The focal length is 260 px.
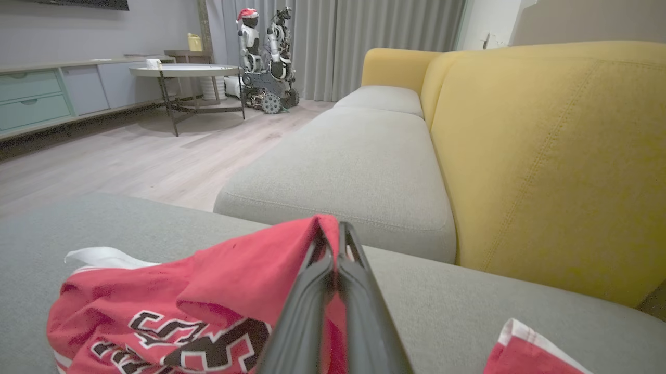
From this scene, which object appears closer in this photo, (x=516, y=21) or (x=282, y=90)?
(x=516, y=21)

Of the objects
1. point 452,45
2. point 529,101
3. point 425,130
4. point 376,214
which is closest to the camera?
point 529,101

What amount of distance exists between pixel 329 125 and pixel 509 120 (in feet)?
2.26

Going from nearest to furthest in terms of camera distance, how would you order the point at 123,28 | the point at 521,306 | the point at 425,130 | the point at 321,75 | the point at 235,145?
the point at 521,306, the point at 425,130, the point at 235,145, the point at 123,28, the point at 321,75

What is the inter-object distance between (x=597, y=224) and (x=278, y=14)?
2.92 metres

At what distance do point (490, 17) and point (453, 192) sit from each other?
1.80m

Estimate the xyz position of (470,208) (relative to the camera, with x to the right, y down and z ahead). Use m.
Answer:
(0.283, 0.000, 0.529)

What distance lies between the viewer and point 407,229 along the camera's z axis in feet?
1.71

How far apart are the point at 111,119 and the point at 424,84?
2.75m

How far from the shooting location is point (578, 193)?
1.150ft

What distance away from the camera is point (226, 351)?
17.9cm

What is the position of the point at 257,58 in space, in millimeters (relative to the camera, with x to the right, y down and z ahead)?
(-945, -1867, 3180)

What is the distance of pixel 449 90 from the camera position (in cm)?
106.2

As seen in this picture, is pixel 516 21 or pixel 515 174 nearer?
pixel 515 174

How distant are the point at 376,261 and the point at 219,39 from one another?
3990 millimetres

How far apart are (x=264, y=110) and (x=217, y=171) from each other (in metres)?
1.49

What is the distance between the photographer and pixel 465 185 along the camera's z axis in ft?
1.92

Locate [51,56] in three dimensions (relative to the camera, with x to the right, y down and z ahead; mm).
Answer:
(-2034, -1100, 1719)

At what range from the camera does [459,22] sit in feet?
8.95

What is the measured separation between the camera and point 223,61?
11.143 ft

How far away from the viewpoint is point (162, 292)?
9.00 inches

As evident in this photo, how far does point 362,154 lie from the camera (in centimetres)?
74.7
